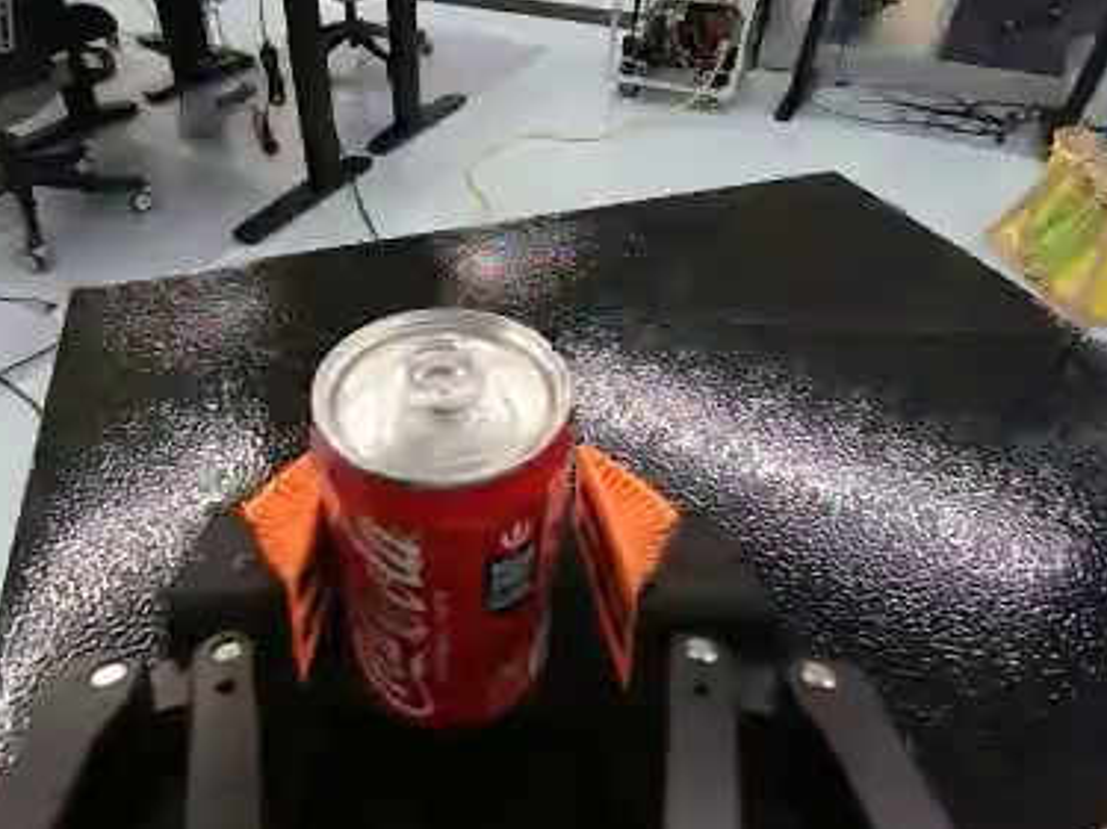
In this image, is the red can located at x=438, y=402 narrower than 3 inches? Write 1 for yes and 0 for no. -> 1
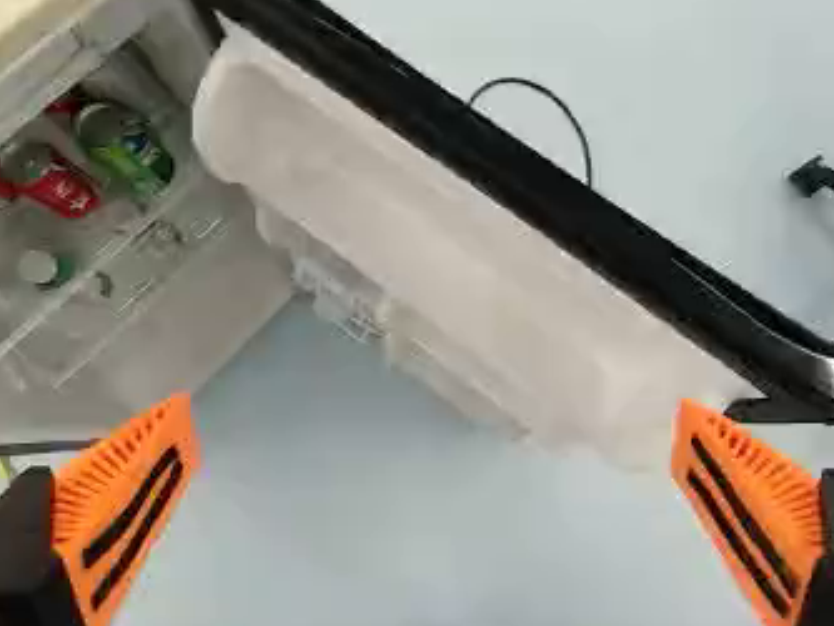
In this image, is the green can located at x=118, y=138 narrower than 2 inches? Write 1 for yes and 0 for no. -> 0
